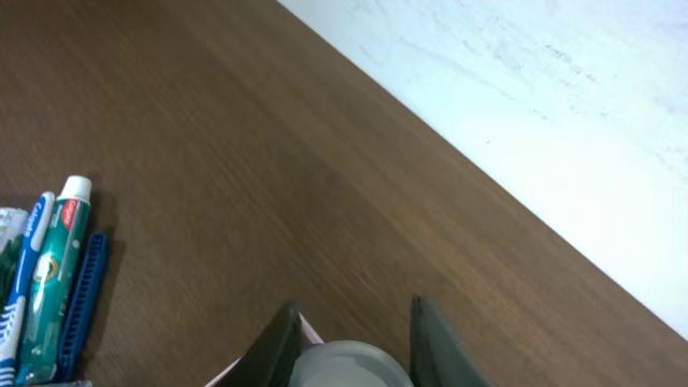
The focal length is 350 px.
| fingertip distance (the toothpaste tube located at x=51, y=285) | 236mm |
| hand lateral shift for the blue toothbrush located at x=39, y=219 | 214mm to the left |
| the blue toothbrush located at x=39, y=219 axial distance ahead of gripper | 140mm |
